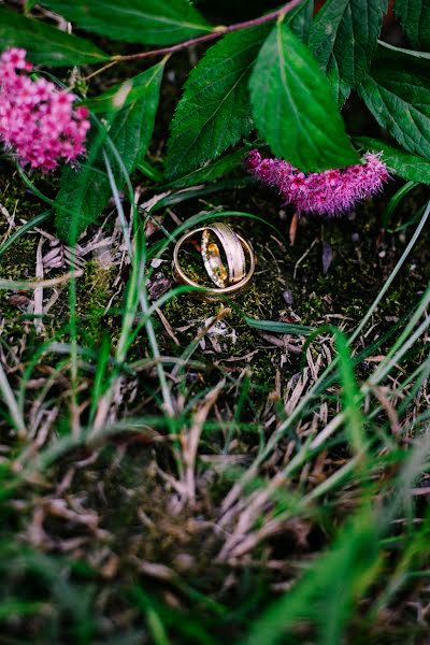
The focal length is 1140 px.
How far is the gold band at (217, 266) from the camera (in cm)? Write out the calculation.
Edge pixels: (171, 261), (255, 262)
Real size ≈ 2.2 cm
Size in the image = √((255 - 171)² + (262 - 261)²) = 84 px
Distance from the camera = focal length · real size / size in the image = 1140 · 2.2 / 84 = 29.9 cm
